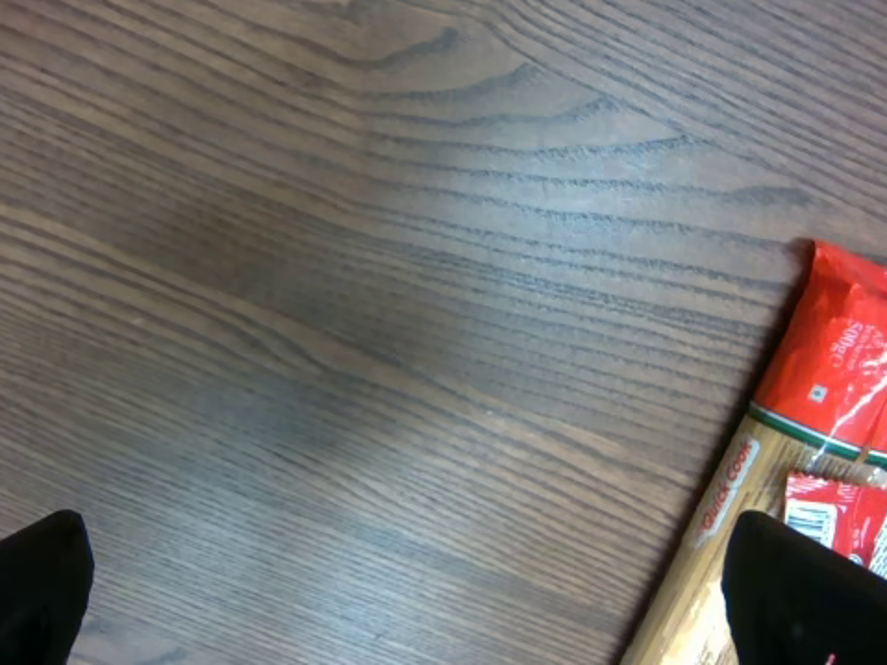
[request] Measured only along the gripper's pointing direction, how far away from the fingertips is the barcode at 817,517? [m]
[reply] 0.092 m
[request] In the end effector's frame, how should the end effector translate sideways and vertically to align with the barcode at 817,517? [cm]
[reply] 15.1 cm to the right, then 8.1 cm down
